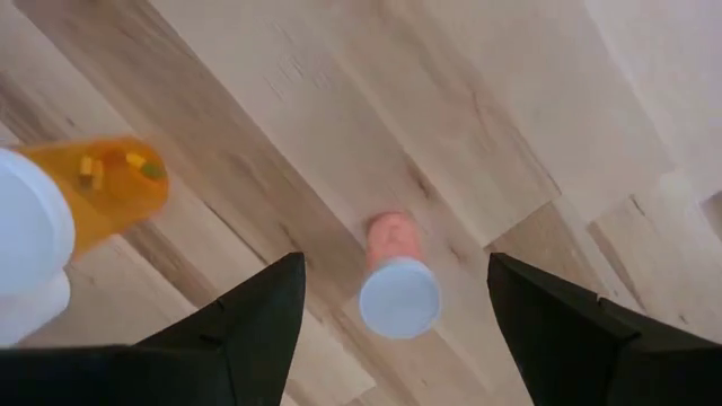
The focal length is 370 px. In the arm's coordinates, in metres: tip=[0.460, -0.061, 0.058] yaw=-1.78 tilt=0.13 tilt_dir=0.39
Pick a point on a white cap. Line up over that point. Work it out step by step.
White cap: at (398, 298)
Where the gripper would land: (401, 262)
Gap right in the image ≈ -0.001 m
Gap up in the image ≈ -0.011 m
Image right, in the arm's axes = (cos(yaw), sin(yaw)) = (cos(-1.78), sin(-1.78)) = (-0.208, -0.978)
Image up, in the arm's axes = (-sin(yaw), cos(yaw)) = (0.978, -0.208)
Move = gap right × image right + gap up × image up = -0.001 × (-0.208, -0.978) + (-0.011) × (0.978, -0.208) = (-0.011, 0.003) m
Target = tip + move = (0.460, -0.061) + (-0.011, 0.003) = (0.449, -0.058) m
Distance to move = √((-0.011)² + 0.003²) = 0.011 m
Lined up already (within 0.02 m)? 0.011 < 0.02, so yes
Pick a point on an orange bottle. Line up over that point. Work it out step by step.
Orange bottle: at (107, 185)
Where the gripper would land: (401, 262)
Gap right in the image ≈ -0.112 m
Gap up in the image ≈ 0.017 m
Image right, in the arm's axes = (cos(yaw), sin(yaw)) = (cos(-1.78), sin(-1.78)) = (-0.208, -0.978)
Image up, in the arm's axes = (-sin(yaw), cos(yaw)) = (0.978, -0.208)
Move = gap right × image right + gap up × image up = -0.112 × (-0.208, -0.978) + 0.017 × (0.978, -0.208) = (0.040, 0.106) m
Target = tip + move = (0.460, -0.061) + (0.040, 0.106) = (0.500, 0.045) m
Distance to move = √(0.040² + 0.106²) = 0.113 m
Lined up already (within 0.02 m)? 0.113 ≥ 0.02, so no
